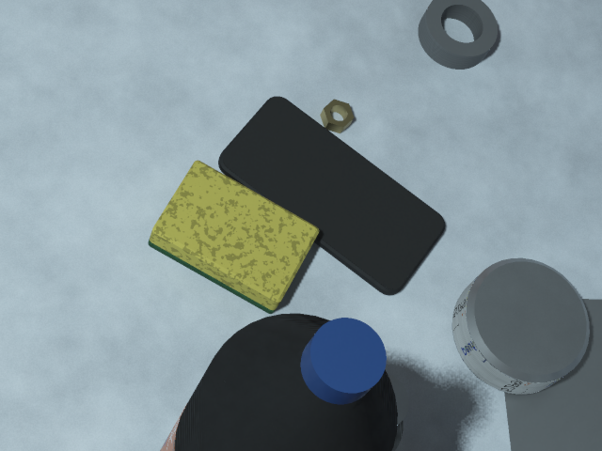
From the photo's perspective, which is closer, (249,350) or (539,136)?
(249,350)

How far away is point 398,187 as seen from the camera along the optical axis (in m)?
0.874

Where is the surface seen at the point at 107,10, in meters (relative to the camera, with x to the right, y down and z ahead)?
(-0.133, -0.148, 0.885)

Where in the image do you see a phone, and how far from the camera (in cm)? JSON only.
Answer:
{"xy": [334, 194], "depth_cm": 86.1}

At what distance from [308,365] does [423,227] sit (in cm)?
38.9

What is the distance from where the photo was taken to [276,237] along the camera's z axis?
2.687 ft

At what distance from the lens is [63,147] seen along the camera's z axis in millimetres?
837

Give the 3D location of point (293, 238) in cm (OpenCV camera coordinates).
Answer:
(-0.5, 0.8, 82.2)

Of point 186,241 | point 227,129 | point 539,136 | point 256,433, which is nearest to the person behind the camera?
point 256,433

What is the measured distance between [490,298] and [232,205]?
176 mm

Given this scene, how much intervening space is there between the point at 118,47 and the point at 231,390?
1.315 feet

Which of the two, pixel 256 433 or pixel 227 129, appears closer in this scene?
pixel 256 433

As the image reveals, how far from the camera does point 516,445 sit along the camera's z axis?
2.719ft

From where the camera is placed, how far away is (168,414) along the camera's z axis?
30.85 inches

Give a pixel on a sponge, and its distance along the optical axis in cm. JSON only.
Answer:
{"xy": [233, 237], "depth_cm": 81.2}

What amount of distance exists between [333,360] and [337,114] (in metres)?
0.428

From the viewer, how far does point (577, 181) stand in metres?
0.920

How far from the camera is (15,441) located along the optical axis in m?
0.756

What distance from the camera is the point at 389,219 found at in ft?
2.831
